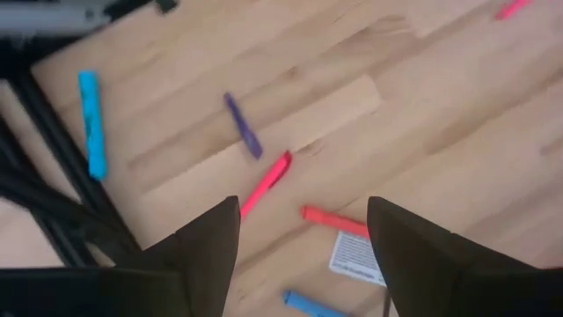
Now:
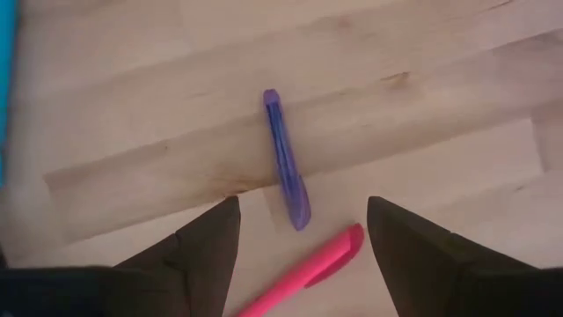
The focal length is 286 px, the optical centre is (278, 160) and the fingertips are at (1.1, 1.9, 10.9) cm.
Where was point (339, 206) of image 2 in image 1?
[276, 143]
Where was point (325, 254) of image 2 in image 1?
[274, 170]
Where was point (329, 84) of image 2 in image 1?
[256, 83]
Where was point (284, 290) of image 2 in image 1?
[258, 192]
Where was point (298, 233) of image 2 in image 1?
[258, 162]
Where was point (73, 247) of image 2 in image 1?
[146, 196]
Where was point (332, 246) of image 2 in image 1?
[277, 165]
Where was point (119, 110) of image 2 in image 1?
[154, 121]
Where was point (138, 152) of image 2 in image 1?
[167, 141]
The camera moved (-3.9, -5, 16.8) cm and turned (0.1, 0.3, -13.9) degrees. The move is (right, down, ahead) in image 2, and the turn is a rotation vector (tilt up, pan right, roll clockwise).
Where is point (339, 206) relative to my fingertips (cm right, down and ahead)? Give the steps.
In image 1: (276, 143)
Lens distortion: small
Corrected for the turn = (276, 143) rotated by (-0.1, -0.3, 13.9) degrees = (279, 143)
Disparity in y = 143 - 206 = -63 px
Pixels from centre = 143 - 160 = -17 px
Depth = (focal length · move down - pixels from centre · move ahead) / disparity = (286 · (-5) - (-17) · 16.8) / (-63) = (-1430 - (-285.6)) / (-63) = -1144.4 / (-63) = 18.2 cm
Right of the camera = (x - centre x) · depth / focal length = (339 - 278) · 18.2 / 286 = 3.9 cm
Down from the camera = (y - centre y) · depth / focal length = (206 - 160) · 18.2 / 286 = 2.9 cm
Offset = (right, down, depth) - fingertips = (3.9, 2.9, 18.2) - (1.1, 1.9, 10.9) = (2.8, 1.0, 7.3) cm
Between the fingers? no
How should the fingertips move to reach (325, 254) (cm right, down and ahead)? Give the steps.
In image 1: (274, 170)
Lens distortion: small
Corrected for the turn = (274, 170) rotated by (-0.1, -0.3, 13.9) degrees = (270, 169)
Disparity in y = 169 - 254 = -85 px
Pixels from centre = 169 - 160 = 9 px
Depth = (focal length · move down - pixels from centre · move ahead) / disparity = (286 · (-5) - 9 · 16.8) / (-85) = (-1430 - 151.2) / (-85) = -1581.2 / (-85) = 18.6 cm
Right of the camera = (x - centre x) · depth / focal length = (325 - 278) · 18.6 / 286 = 3.1 cm
Down from the camera = (y - centre y) · depth / focal length = (254 - 160) · 18.6 / 286 = 6.1 cm
Offset = (right, down, depth) - fingertips = (3.1, 6.1, 18.6) - (1.1, 1.9, 10.9) = (2.0, 4.2, 7.7) cm
Between the fingers? no
